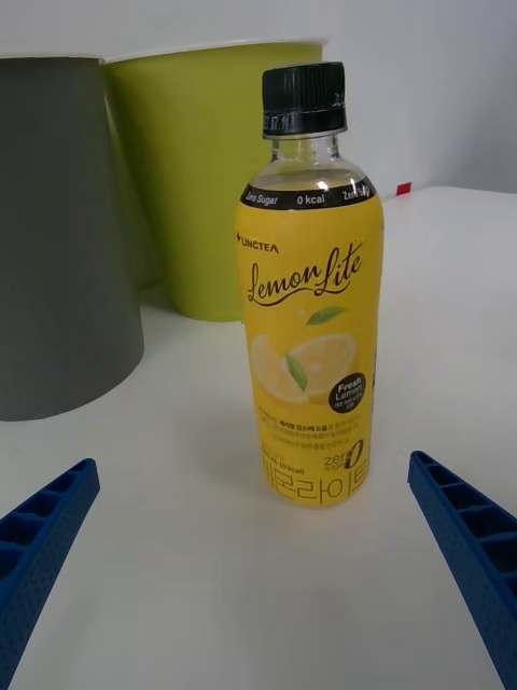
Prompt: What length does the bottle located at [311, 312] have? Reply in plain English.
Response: The span of the bottle located at [311, 312] along its longest direction is 0.199 m.

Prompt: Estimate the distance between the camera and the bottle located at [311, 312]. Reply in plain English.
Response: From where the picture was taken, the bottle located at [311, 312] is about 0.168 m away.

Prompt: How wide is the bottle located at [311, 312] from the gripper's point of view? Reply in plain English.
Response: To fit around the bottle located at [311, 312], the fingers should spread 0.060 m.

